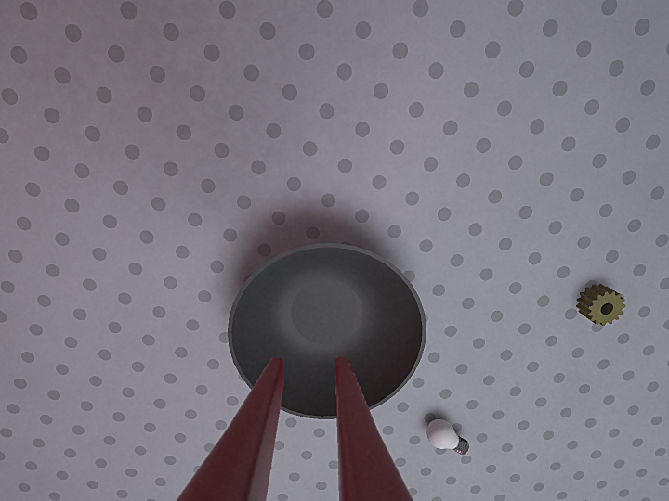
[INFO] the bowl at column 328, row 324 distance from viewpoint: 335 mm.
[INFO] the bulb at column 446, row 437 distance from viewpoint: 352 mm.
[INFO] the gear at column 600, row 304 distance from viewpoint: 324 mm.
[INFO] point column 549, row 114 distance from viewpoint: 293 mm.
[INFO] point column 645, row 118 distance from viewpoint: 296 mm.
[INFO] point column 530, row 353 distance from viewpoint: 356 mm.
